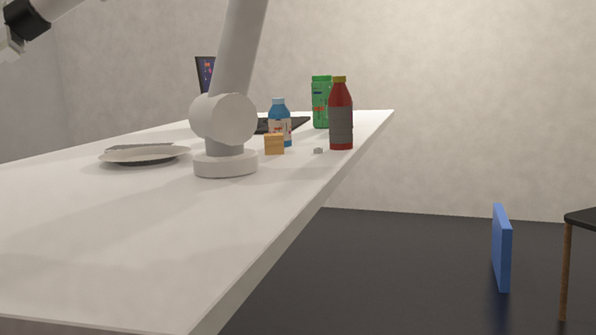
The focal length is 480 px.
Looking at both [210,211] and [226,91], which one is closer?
[210,211]

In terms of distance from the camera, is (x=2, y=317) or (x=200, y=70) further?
(x=200, y=70)

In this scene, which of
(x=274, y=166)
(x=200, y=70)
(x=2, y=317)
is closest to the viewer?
(x=2, y=317)

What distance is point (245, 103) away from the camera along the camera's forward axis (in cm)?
83.8

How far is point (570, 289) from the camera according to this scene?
7.562 feet

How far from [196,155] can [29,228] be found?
32.2cm

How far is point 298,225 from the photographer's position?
0.624 metres

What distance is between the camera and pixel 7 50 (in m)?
0.608

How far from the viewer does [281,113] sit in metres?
1.112

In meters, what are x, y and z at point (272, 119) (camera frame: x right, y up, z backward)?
(-0.058, 0.110, -1.117)

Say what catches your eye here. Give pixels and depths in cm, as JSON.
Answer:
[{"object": "bottle", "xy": [340, 115], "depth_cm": 103.8}, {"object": "jar", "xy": [320, 100], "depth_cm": 139.2}, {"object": "plate", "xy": [144, 155], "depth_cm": 109.1}]

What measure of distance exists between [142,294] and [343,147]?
0.695 meters

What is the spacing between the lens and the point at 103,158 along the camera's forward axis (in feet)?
3.305

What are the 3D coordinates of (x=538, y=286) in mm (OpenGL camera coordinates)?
(1164, -578, -2341)

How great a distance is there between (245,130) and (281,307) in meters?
1.597

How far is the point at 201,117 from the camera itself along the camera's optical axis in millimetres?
837

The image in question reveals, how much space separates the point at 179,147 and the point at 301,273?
1.666 metres

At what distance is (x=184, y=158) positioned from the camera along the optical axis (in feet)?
3.436
